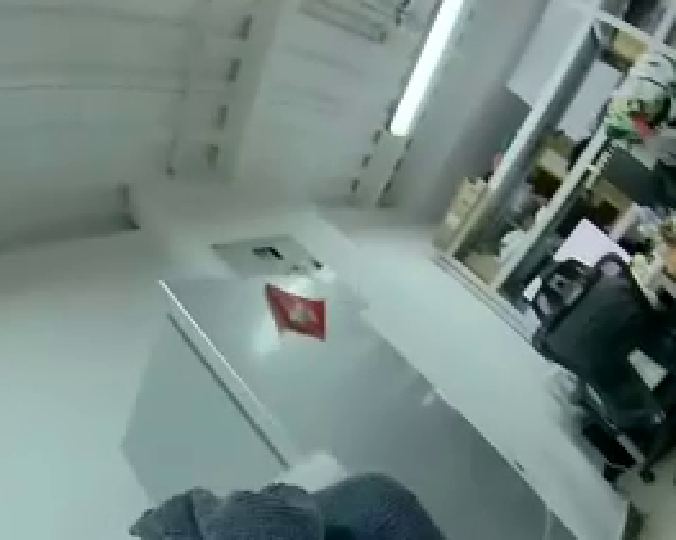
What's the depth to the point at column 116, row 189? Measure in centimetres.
about 164.5 cm
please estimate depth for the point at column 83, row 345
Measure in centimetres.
about 111.0 cm
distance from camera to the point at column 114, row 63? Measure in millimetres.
about 1362 mm
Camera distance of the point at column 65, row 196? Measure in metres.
about 1.471 m
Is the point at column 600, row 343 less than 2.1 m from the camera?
yes
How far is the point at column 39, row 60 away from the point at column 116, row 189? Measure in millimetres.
about 652 mm
